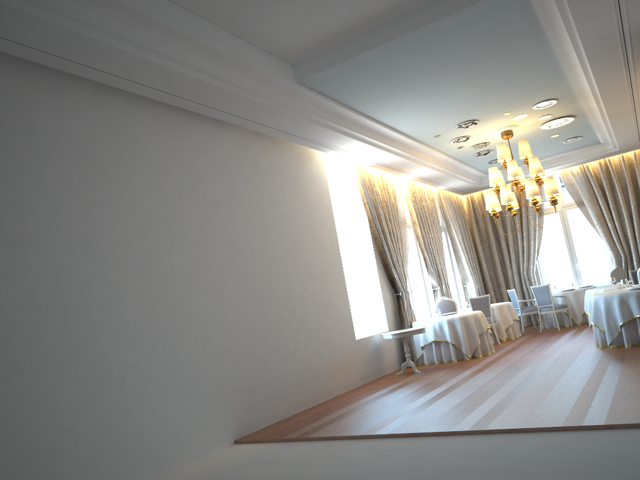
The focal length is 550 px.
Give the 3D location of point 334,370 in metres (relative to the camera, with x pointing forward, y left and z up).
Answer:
(8.86, -0.23, -2.08)

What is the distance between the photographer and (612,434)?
443 cm

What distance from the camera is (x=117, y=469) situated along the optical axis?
525 cm

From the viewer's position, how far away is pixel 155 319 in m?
6.02

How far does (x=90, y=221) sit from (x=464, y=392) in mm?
4932

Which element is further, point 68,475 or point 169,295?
point 169,295

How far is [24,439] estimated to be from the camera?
15.0ft

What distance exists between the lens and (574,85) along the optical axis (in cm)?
914

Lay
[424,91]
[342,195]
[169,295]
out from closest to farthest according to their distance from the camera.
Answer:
[169,295] < [424,91] < [342,195]

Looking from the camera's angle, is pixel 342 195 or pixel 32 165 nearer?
pixel 32 165

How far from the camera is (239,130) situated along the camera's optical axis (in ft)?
26.5

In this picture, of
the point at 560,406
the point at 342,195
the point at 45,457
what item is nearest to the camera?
the point at 45,457

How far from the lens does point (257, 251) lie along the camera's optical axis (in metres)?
7.82

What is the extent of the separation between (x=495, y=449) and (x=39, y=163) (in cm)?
483

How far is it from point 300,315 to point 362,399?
1.52 meters

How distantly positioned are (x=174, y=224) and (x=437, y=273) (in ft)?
27.0

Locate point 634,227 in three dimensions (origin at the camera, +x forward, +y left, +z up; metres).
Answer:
(14.21, -8.07, 0.31)

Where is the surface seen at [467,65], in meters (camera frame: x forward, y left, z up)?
(7.69, -2.04, 2.41)

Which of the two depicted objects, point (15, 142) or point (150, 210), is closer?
point (15, 142)

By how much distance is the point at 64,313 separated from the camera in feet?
16.8

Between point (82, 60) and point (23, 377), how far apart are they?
2961mm

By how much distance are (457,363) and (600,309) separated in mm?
2595

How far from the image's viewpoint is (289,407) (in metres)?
7.65
